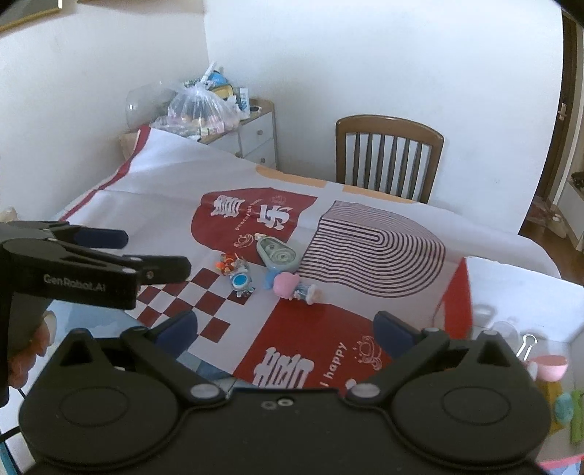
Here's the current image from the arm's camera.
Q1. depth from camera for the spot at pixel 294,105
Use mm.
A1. About 1095 mm.

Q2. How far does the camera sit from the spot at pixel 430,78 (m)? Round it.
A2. About 0.78 m.

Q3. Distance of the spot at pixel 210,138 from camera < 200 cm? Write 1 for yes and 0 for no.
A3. 1

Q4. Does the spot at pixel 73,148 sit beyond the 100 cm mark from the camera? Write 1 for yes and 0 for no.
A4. 0

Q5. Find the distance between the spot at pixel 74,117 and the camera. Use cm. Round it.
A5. About 59 cm.

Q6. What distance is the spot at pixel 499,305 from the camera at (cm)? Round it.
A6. About 25 cm.

